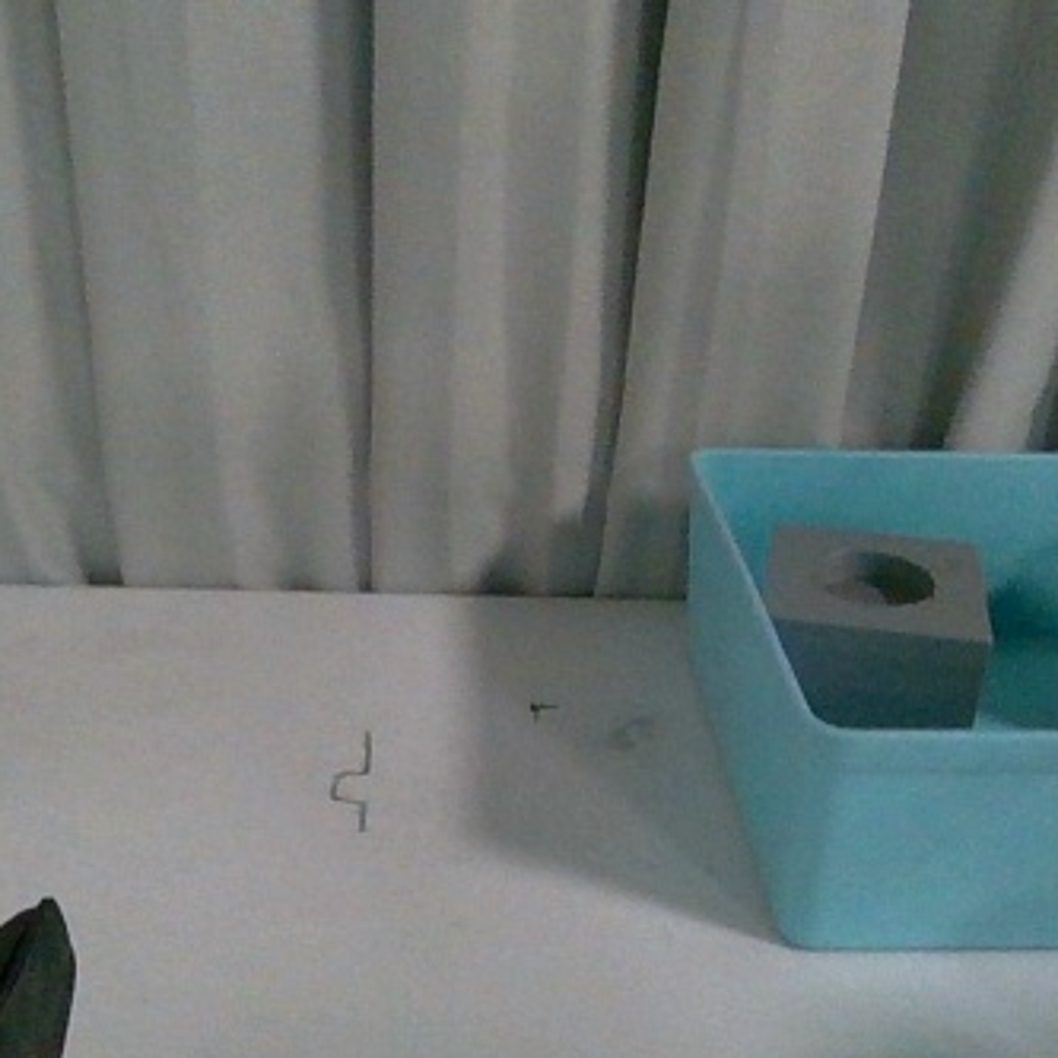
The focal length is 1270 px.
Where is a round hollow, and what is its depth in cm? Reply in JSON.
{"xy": [888, 579], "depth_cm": 54.4}
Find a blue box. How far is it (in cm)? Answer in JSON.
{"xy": [881, 849], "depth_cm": 42.8}
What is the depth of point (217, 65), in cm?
52.2
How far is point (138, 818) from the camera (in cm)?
52.4
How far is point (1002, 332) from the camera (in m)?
0.586
